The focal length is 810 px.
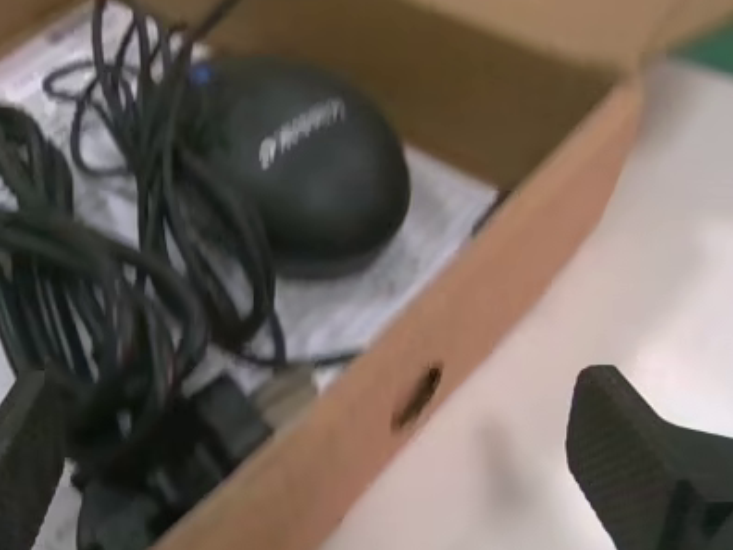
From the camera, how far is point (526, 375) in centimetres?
22.1

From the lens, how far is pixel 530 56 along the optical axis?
0.739 ft

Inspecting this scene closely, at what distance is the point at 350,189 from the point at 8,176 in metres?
0.101

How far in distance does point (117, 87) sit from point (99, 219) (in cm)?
5.0

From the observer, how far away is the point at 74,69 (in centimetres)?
29.8

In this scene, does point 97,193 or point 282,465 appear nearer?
point 282,465

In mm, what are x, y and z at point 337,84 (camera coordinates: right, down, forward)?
(-9, -54, 238)

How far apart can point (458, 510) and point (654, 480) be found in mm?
85

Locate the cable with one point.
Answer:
[37,265]

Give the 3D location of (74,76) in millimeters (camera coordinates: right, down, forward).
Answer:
(-109, -74, 297)

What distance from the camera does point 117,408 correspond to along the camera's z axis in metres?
0.184

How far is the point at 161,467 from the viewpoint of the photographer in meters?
0.178

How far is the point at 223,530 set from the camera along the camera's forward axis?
0.473ft

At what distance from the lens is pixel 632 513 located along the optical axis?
0.127 metres

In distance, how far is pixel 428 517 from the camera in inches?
7.77

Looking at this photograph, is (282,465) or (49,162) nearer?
(282,465)

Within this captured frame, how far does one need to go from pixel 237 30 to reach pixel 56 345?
0.141 meters
